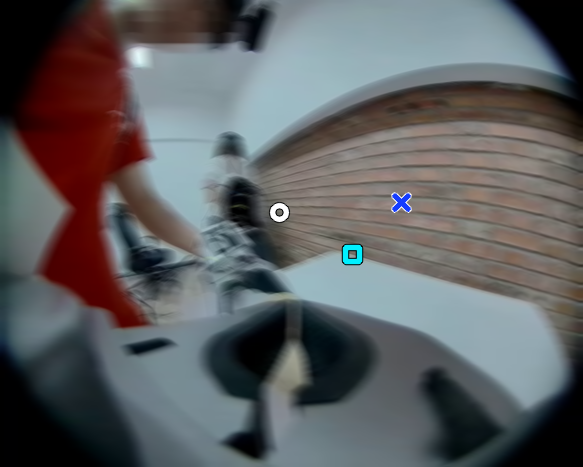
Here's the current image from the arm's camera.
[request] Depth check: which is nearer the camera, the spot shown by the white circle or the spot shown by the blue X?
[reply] The spot shown by the blue X.
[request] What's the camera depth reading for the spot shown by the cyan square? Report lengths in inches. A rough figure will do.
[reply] About 27 inches.
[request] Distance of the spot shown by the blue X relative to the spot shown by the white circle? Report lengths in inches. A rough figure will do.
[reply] About 38 inches.
